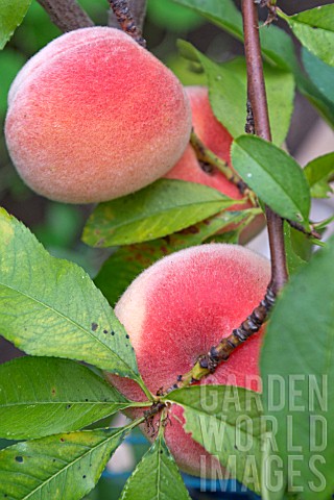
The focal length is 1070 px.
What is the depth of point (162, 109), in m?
0.384
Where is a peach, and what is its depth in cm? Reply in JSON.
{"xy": [191, 327], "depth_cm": 34.6}
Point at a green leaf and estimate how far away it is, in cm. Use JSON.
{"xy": [154, 251], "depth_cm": 43.8}
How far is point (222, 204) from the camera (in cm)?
42.8
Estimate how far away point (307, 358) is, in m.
0.283
